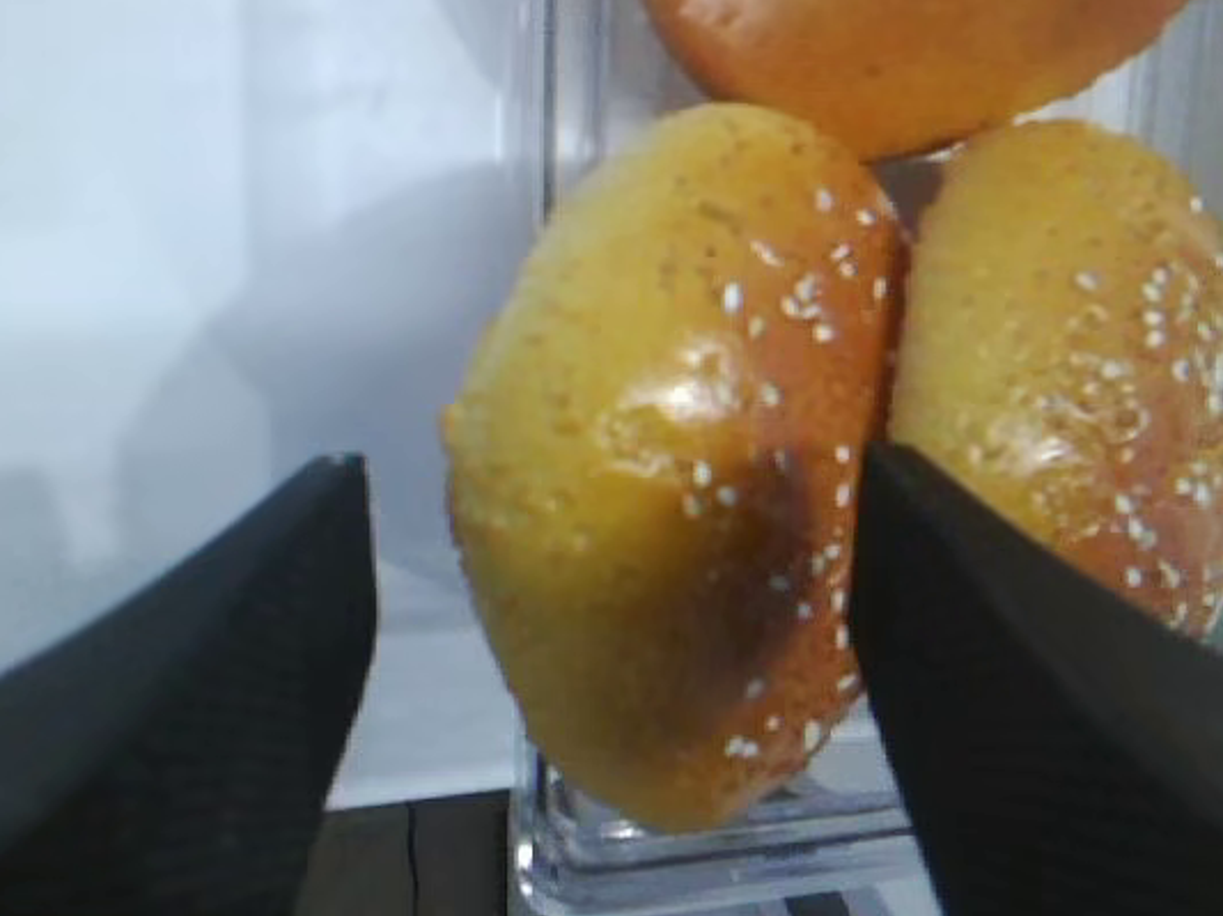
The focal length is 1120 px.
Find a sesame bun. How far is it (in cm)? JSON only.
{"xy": [671, 462], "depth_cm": 11.8}
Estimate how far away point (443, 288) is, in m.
0.18
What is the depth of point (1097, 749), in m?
0.07
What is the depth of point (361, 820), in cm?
19.7
